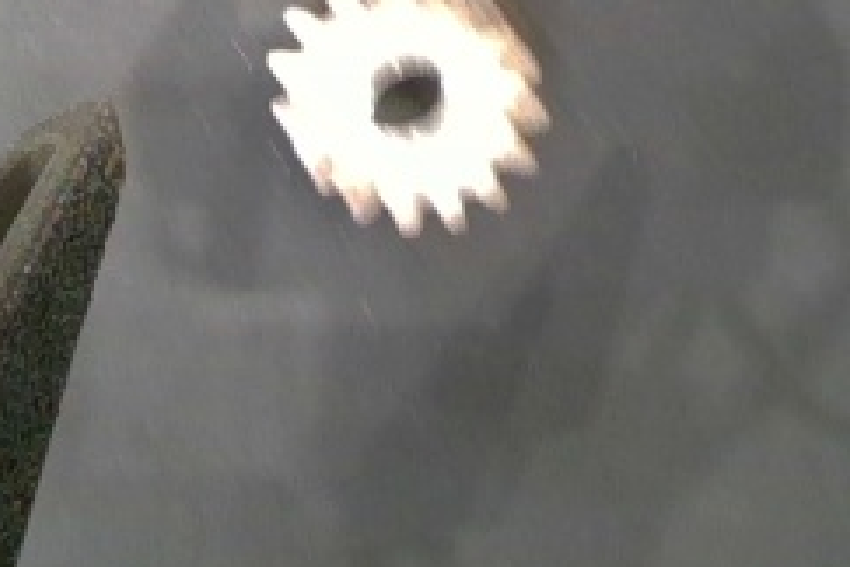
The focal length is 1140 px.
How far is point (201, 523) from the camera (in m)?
0.253
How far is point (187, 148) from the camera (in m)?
0.218
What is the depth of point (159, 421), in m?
0.243
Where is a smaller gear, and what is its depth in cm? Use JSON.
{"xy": [411, 110], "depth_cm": 19.4}
